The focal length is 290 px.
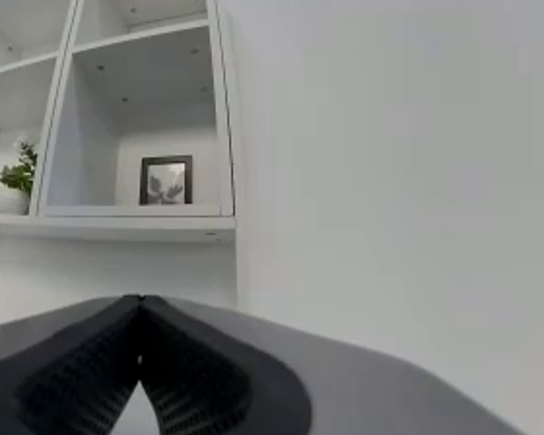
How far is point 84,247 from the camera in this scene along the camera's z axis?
23.29 inches

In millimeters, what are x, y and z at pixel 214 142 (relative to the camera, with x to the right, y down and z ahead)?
(-115, -158, 608)

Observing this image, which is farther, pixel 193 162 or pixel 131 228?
pixel 193 162

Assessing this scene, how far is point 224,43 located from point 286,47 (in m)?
0.314

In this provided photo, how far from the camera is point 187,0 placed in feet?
2.040

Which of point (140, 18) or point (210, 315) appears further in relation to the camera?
point (140, 18)

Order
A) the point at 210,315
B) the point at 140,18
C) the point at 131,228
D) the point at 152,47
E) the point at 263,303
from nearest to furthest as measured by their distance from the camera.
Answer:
the point at 210,315 → the point at 131,228 → the point at 152,47 → the point at 263,303 → the point at 140,18

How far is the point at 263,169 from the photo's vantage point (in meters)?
0.606

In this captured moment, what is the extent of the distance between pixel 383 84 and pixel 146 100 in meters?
0.533

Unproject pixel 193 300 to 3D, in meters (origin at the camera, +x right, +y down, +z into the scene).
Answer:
(-0.150, 0.172, 0.590)

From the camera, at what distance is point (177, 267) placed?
23.56 inches

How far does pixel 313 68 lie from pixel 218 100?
0.368 m

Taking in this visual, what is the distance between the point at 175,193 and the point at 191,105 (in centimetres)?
21.0

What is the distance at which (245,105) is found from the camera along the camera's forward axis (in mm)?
628

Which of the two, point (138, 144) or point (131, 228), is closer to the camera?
point (131, 228)

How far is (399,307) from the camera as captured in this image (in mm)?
575

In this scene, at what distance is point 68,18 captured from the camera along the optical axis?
38.6 cm

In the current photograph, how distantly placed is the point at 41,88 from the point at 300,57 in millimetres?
603

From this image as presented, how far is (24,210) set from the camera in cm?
34.9

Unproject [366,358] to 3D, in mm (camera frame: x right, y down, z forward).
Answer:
(26, 36, 80)

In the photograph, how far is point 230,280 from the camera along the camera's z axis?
1.964ft

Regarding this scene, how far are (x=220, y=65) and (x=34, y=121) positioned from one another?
1.891 ft

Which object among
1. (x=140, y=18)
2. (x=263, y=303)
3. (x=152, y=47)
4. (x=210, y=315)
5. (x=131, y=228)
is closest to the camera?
(x=210, y=315)
